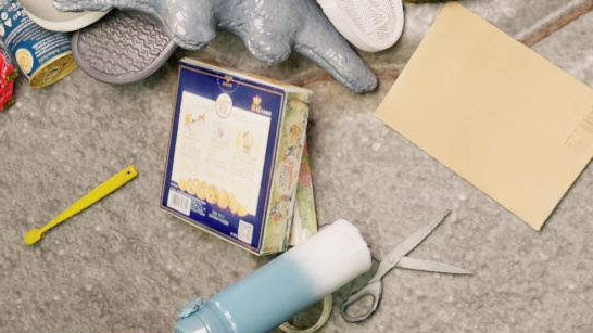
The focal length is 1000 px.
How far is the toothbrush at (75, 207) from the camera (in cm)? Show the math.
Opposite edges: (24, 242), (136, 168)
Real span across the line of sight ~ 16.9 cm
Span in the image = sqrt((136 - 24)**2 + (242 - 168)**2) = 134 px
Distance from the camera = focal length * real span / span in the image = 1000 * 16.9 / 134 = 126.1 cm
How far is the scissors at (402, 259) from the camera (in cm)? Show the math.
Opposite edges: (342, 319), (461, 268)
Real span across the line of sight ~ 14.2 cm
Span in the image = sqrt((461 - 342)**2 + (319 - 268)**2) = 129 px
Distance from the camera = focal length * real span / span in the image = 1000 * 14.2 / 129 = 110.1 cm
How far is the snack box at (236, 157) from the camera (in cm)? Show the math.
Opposite edges: (248, 73), (225, 239)
Real span across the line of sight ~ 18.6 cm
Span in the image = sqrt((248 - 225)**2 + (239 - 73)**2) = 168 px
Distance from the camera = focal length * real span / span in the image = 1000 * 18.6 / 168 = 110.7 cm
